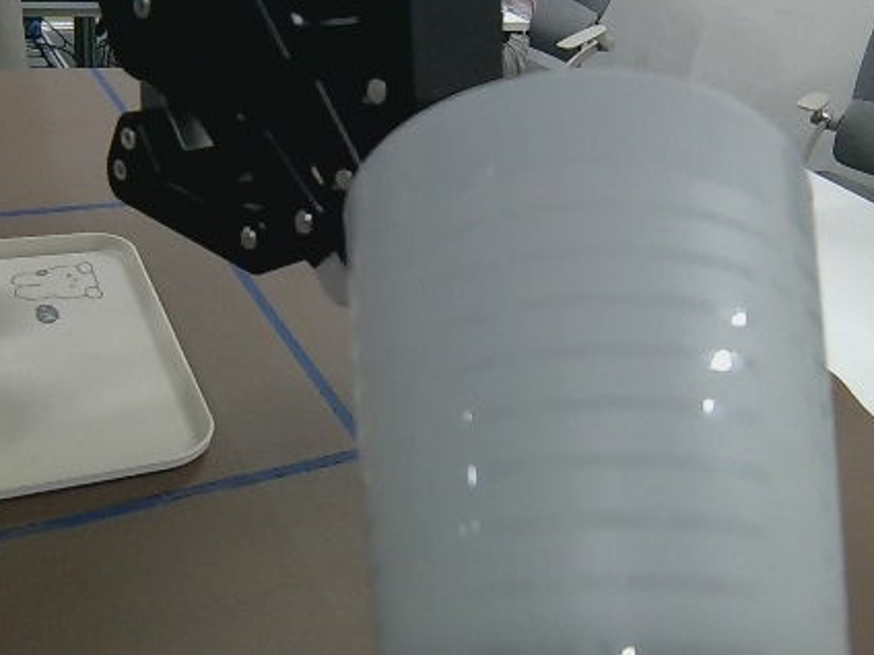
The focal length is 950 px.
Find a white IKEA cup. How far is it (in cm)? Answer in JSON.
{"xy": [594, 386], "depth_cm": 11.5}
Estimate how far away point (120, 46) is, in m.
0.217
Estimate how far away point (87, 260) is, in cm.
79.8
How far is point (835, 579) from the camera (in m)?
0.121
